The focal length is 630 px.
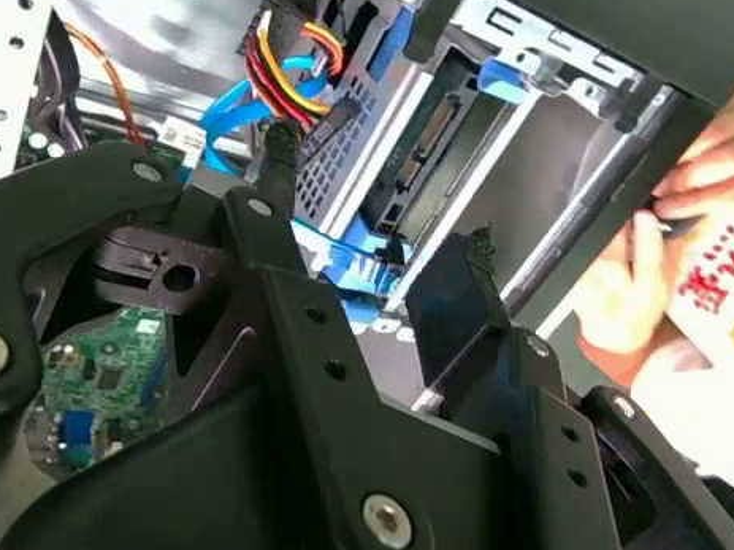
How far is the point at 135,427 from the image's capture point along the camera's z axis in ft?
1.527

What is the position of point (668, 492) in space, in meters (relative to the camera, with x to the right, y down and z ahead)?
(0.047, 0.034, 0.102)

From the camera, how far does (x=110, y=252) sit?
0.094 meters

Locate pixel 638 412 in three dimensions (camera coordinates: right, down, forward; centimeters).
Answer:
(4.9, 2.5, 11.8)

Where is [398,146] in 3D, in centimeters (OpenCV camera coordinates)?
(1.1, -4.7, 23.0)

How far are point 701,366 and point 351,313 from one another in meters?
0.608

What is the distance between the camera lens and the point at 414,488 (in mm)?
70

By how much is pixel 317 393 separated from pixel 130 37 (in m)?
0.287

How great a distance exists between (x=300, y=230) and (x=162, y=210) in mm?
101

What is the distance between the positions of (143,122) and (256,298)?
276 millimetres

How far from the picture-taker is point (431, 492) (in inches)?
3.13

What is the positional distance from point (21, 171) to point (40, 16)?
0.079 metres

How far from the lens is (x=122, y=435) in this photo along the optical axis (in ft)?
1.509

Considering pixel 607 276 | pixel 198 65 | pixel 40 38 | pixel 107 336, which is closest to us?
pixel 40 38

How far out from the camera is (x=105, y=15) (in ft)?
0.953

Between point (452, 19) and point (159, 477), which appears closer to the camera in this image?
point (159, 477)

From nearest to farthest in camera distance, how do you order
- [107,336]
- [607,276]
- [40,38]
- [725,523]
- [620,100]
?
[725,523], [40,38], [620,100], [107,336], [607,276]

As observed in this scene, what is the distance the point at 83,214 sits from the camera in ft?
0.279

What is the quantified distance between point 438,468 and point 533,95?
0.567ft

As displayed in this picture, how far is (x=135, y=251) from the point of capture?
0.096 m

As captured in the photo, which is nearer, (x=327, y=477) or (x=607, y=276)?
(x=327, y=477)

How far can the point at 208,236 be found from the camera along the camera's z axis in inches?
4.01

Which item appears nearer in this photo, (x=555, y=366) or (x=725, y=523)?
(x=725, y=523)
